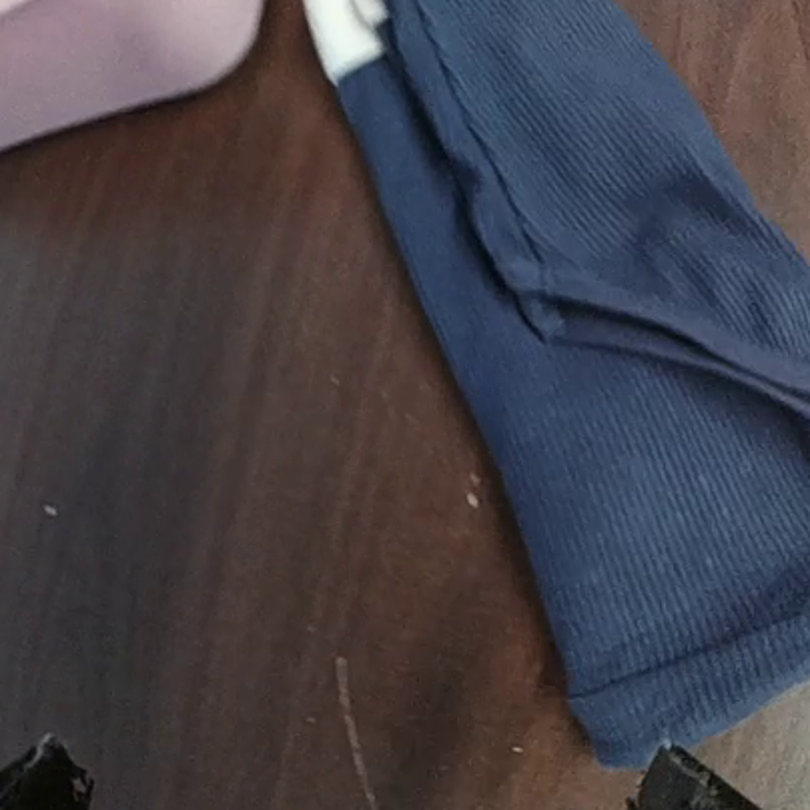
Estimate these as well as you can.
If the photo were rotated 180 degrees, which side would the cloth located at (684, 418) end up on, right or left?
left

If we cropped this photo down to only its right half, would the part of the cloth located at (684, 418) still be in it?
yes

